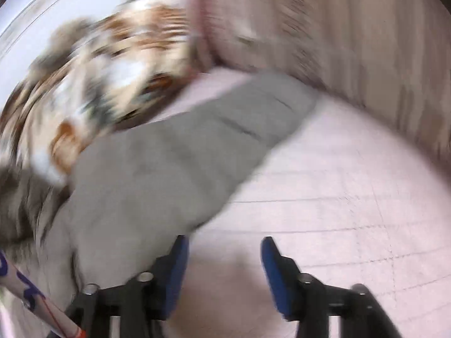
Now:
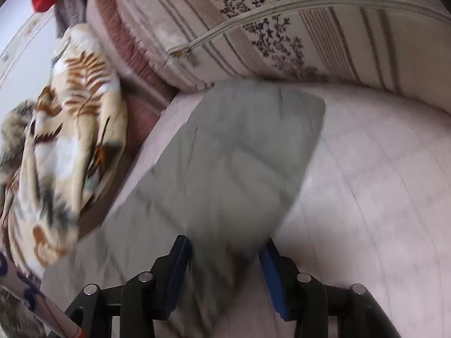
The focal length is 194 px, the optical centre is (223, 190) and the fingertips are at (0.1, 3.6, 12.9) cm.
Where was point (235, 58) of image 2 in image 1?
[281, 59]
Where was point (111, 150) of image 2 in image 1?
[169, 81]
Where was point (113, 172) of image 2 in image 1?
[159, 99]
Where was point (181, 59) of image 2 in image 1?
[244, 44]
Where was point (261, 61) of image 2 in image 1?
[295, 67]
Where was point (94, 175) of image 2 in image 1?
[148, 94]
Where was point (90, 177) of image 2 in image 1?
[145, 94]
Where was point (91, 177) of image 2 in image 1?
[145, 94]
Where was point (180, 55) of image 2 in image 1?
[245, 42]
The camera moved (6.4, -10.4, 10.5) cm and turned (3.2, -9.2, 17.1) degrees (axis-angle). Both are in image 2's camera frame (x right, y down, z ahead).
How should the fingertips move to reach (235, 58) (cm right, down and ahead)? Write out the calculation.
Same point in image 1: (281, 59)
Lens distortion: too large to triangulate
Depth ≈ 17.3 cm
Right of the camera ≈ 1.3 cm
Down from the camera ≈ -14.2 cm
Offset = (right, down, depth) − fingertips = (1.3, -14.2, 17.3) − (0.1, 3.6, 12.9) = (1.2, -17.8, 4.4) cm
Would closing now pinch that exact spot? no
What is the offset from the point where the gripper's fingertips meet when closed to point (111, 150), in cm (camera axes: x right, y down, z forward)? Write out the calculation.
Same point in image 1: (169, 81)
Lens distortion: large, but it mostly cancels out here
Corrected for the turn = (169, 81) rotated by (-3.2, 9.2, -17.1) degrees = (176, 113)
Shift in x = 176 − 111 = 65 px
Pixels from centre = 176 − 223 = -47 px
Depth = (focal length × move right − pixels from centre × move ahead) / shift = (194 × 6.4 − (-47) × 10.5) / 65 = (1241.6 − (-493.5)) / 65 = 1735.1 / 65 = 26.7 cm
Right of the camera ≈ -18.0 cm
Down from the camera ≈ -6.4 cm
Offset = (right, down, depth) − fingertips = (-18.0, -6.4, 26.7) − (0.1, 3.6, 12.9) = (-18.1, -10.0, 13.8) cm
Would closing now pinch that exact spot? no
